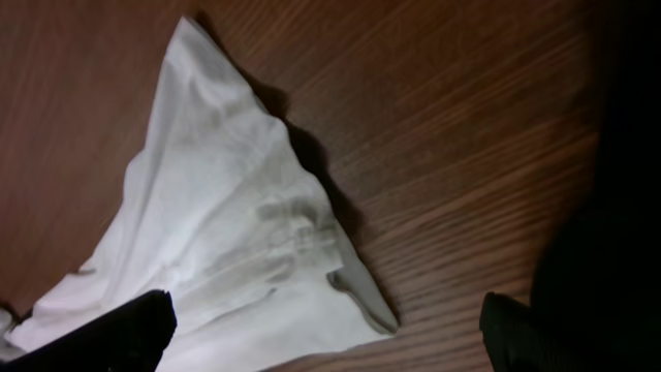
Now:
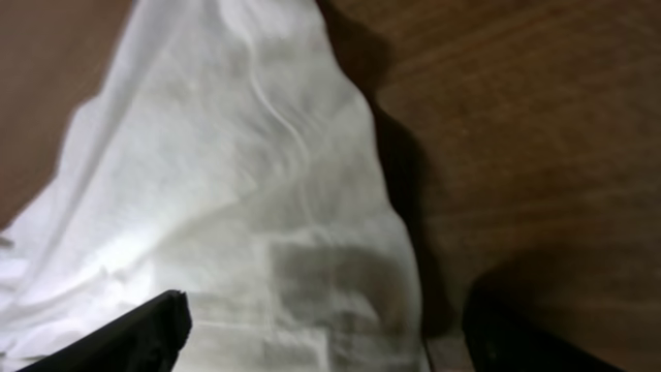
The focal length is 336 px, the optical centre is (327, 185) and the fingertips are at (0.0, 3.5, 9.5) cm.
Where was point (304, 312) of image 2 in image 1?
[281, 238]
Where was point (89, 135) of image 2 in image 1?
[142, 176]
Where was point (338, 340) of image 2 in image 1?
[298, 242]
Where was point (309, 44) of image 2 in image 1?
[247, 102]
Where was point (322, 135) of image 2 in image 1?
[266, 144]
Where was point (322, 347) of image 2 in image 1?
[293, 249]
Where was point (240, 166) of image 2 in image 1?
[230, 172]
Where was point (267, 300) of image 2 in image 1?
[261, 237]
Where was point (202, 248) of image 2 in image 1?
[221, 223]
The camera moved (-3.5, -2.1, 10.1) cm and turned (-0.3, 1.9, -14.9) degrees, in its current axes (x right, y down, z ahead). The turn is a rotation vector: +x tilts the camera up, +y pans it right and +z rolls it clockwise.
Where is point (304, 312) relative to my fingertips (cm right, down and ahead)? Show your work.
Match in image 1: (281, 238)
Lens distortion: small
Without the rotation = (281, 238) rotated by (0.3, -1.9, 14.9) degrees = (258, 221)
Shift in y = 221 − 312 = -91 px
Pixels from centre = 221 − 185 = 36 px
Depth = (focal length × move down − pixels from centre × move ahead) / shift = (336 × (-2.1) − 36 × 10.1) / (-91) = (-705.6 − 363.6) / (-91) = -1069.2 / (-91) = 11.7 cm
Right of the camera = (x − centre x) × depth / focal length = (304 − 327) × 11.7 / 336 = -0.8 cm
Down from the camera = (y − centre y) × depth / focal length = (312 − 185) × 11.7 / 336 = 4.4 cm
From the fingertips = (right, down, depth) − fingertips = (-0.8, 4.4, 11.7) − (0.0, 3.5, 9.5) = (-0.8, 0.9, 2.2) cm
Is that point where the fingertips would close? no
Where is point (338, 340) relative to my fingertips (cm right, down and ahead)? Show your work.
Match in image 1: (298, 242)
Lens distortion: small
Without the rotation = (298, 242) rotated by (0.3, -1.9, 14.9) degrees = (273, 230)
Shift in y = 230 − 340 = -110 px
Pixels from centre = 230 − 185 = 45 px
Depth = (focal length × move down − pixels from centre × move ahead) / shift = (336 × (-2.1) − 45 × 10.1) / (-110) = (-705.6 − 454.5) / (-110) = -1160.1 / (-110) = 10.5 cm
Right of the camera = (x − centre x) × depth / focal length = (338 − 327) × 10.5 / 336 = 0.3 cm
Down from the camera = (y − centre y) × depth / focal length = (340 − 185) × 10.5 / 336 = 4.8 cm
From the fingertips = (right, down, depth) − fingertips = (0.3, 4.8, 10.5) − (0.0, 3.5, 9.5) = (0.3, 1.3, 1.0) cm
Is that point where the fingertips would close? maybe
